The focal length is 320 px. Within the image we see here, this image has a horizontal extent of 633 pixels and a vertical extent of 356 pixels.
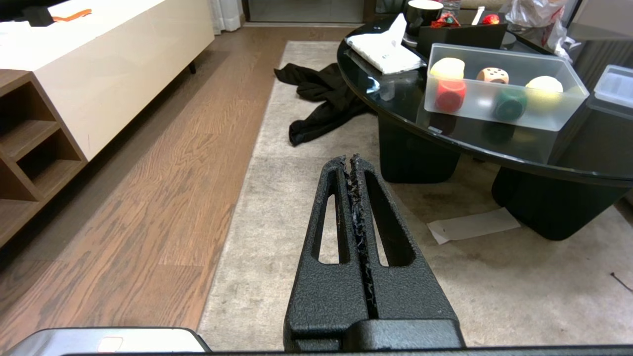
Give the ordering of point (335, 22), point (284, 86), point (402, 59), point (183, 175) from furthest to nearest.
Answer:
point (335, 22) → point (284, 86) → point (183, 175) → point (402, 59)

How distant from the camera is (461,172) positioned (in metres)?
1.13

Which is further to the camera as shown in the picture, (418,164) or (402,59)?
(418,164)

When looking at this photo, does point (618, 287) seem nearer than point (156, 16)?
Yes

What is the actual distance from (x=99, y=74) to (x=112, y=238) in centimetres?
52.1

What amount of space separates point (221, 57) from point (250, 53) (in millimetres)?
173

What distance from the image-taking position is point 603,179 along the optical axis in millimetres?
495

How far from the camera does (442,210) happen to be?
3.276 feet

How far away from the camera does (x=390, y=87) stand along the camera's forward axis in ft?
2.32

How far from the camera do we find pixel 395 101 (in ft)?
2.16

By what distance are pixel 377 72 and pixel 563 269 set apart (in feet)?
2.30

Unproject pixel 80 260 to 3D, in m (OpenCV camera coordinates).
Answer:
(-0.639, 0.230, 0.870)

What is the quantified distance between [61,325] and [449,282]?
92.3 cm

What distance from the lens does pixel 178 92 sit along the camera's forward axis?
5.312 feet

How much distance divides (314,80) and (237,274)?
1.02 meters

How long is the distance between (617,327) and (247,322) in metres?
0.84

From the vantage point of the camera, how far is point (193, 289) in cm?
80.9

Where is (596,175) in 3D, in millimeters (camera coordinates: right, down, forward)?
(426, 0, 494)

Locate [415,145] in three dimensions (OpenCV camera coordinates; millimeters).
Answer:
(295, -92, 985)

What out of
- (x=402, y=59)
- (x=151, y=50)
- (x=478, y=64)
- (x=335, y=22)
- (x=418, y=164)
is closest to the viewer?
(x=478, y=64)

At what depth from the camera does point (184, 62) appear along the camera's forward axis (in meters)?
1.56

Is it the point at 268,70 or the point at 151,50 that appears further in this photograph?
the point at 268,70

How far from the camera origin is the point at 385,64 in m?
0.74
